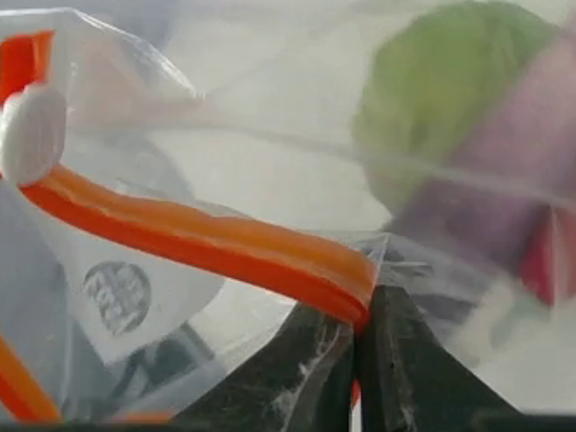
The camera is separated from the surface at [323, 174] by 0.40 metres.
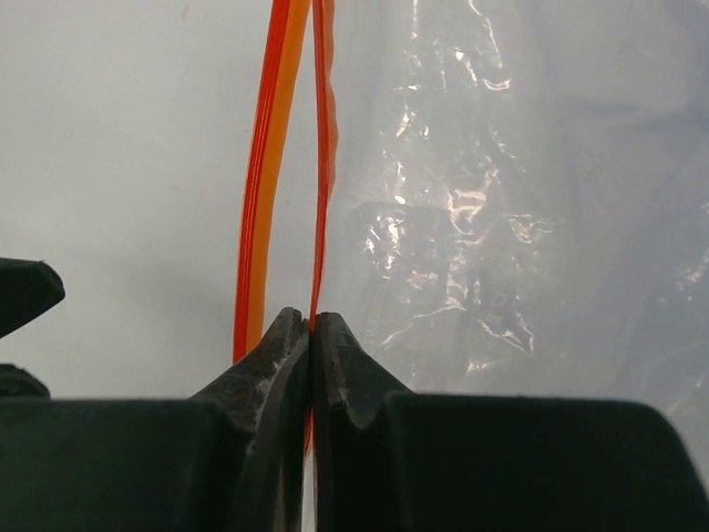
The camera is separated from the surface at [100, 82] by 0.42 metres.
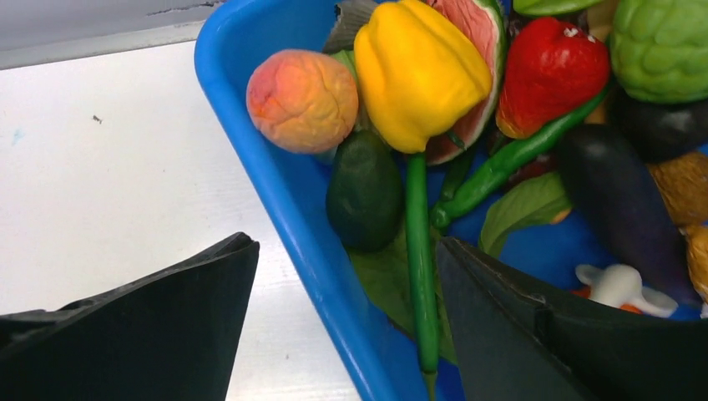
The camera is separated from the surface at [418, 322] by 0.24 metres.
